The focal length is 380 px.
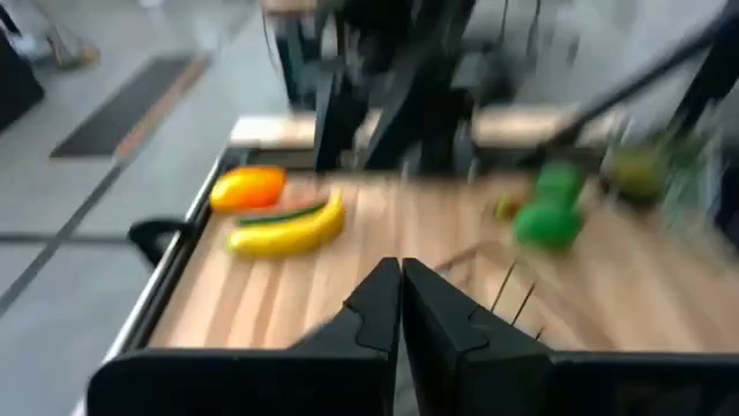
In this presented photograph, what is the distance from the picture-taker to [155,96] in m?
2.75

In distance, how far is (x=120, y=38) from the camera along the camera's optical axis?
3.60 metres

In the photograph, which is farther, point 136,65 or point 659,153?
point 136,65

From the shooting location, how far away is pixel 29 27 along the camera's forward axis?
10.906ft

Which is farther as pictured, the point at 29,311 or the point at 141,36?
the point at 141,36

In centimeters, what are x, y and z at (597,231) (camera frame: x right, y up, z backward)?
(31.6, -2.9, -52.0)

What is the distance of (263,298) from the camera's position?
475 mm

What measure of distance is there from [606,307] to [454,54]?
34.8 centimetres

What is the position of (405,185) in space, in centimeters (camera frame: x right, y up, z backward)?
(5.5, 4.2, -60.9)

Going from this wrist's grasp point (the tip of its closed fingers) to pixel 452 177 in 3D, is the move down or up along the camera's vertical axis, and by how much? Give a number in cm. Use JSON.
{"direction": "up", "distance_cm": 7.3}

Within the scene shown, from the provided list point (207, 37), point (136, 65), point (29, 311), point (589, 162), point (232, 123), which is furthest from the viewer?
point (207, 37)

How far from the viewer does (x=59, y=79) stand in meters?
3.04

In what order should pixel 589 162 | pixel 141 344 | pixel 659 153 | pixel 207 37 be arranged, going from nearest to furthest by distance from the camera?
pixel 141 344
pixel 659 153
pixel 589 162
pixel 207 37

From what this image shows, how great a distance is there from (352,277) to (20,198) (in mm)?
2407

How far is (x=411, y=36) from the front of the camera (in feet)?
1.05

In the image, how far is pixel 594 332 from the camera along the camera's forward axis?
41.8 cm

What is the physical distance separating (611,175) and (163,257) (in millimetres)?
635

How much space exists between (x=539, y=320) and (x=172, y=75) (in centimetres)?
332.7

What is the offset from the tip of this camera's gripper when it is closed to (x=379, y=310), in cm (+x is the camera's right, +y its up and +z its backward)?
(-0.9, 0.0, 3.8)

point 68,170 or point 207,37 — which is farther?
point 207,37

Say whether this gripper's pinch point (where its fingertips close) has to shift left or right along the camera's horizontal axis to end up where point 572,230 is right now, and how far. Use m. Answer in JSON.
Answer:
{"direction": "right", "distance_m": 0.244}

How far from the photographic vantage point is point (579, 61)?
2.66 m

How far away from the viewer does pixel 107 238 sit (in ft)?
5.72

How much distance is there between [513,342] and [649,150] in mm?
584

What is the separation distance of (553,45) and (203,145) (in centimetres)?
265.2

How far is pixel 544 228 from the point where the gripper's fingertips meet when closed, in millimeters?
415

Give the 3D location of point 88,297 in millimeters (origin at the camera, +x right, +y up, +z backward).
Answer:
(-1154, -352, -1506)
